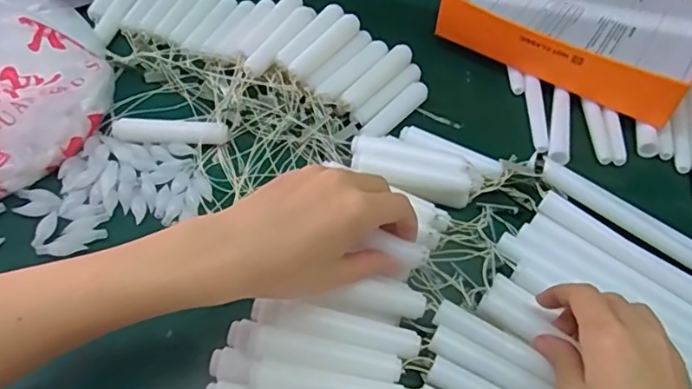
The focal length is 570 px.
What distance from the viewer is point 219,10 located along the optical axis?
57.4cm

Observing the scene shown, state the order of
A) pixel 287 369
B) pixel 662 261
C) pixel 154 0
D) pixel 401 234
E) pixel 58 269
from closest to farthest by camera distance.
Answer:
pixel 58 269 < pixel 287 369 < pixel 401 234 < pixel 662 261 < pixel 154 0

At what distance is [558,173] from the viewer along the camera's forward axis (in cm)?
44.7

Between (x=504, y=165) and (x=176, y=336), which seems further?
(x=504, y=165)

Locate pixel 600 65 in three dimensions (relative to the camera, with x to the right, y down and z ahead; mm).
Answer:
(213, -108, 474)

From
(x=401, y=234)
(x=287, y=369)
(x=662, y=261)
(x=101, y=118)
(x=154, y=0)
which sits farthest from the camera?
(x=154, y=0)

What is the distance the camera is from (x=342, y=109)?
1.593 feet

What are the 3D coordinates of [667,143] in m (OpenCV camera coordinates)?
(0.275, -0.043, 0.486)

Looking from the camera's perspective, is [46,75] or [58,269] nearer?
[58,269]

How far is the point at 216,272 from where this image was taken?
28.8cm

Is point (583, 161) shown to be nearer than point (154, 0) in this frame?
Yes

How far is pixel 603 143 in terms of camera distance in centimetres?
48.5

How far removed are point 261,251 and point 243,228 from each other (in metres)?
0.016

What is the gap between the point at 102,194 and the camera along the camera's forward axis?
0.428 meters

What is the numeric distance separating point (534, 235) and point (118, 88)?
381 millimetres

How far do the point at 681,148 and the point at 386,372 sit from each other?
336 mm

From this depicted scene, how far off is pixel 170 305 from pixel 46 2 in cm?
38.1

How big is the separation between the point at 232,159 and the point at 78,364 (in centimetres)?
19.3

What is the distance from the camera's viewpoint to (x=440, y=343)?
337 millimetres

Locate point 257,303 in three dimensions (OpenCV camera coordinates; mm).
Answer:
(-57, 69, 362)

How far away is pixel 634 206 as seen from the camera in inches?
17.64

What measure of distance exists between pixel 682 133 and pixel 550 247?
7.33 inches

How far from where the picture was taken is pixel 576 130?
0.498 m
